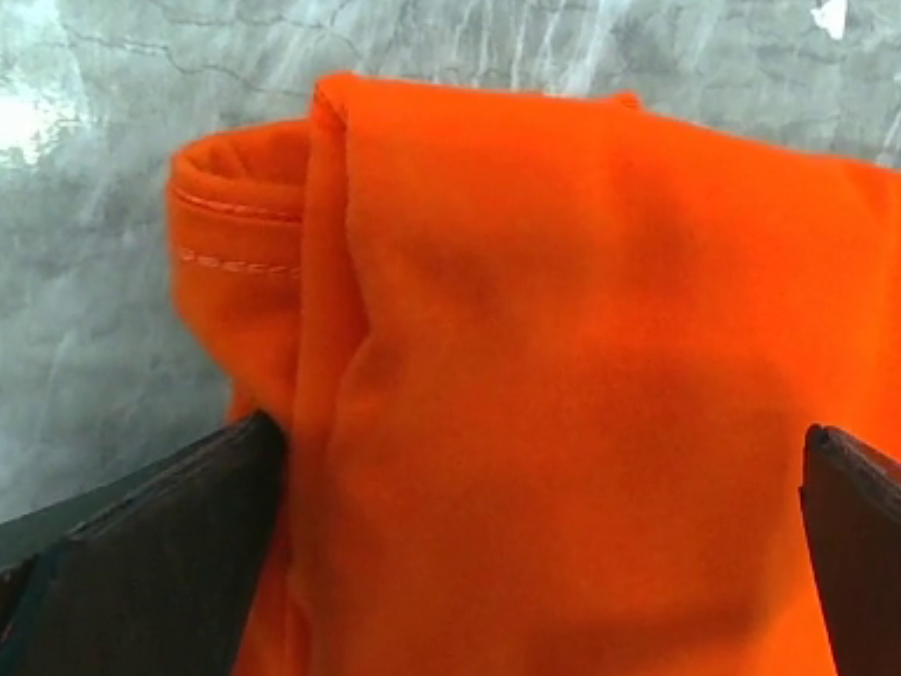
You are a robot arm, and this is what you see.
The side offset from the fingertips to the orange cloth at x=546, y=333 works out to 2 mm right.
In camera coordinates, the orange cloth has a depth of 141 mm.
